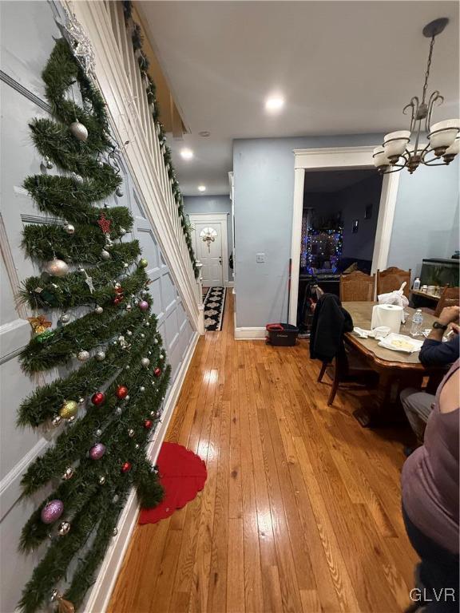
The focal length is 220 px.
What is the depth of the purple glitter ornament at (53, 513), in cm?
65.6
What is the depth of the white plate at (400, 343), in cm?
151.7
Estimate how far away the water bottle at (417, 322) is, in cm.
177.3
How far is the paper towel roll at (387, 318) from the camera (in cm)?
169.4
